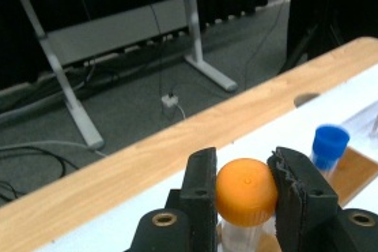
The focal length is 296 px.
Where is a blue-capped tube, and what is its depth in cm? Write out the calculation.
Position in the image: (328, 146)
Edges: (313, 142), (341, 156)
Size in pixels = √((341 − 313)² + (156 − 142)²) = 31 px
Real size ≈ 1.5 cm
Depth = focal length × real size ÷ size in pixels = 296 × 1.5 ÷ 31 = 14.3 cm
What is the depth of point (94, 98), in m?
1.608
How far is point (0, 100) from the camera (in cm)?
165.8
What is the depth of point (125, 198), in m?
0.309
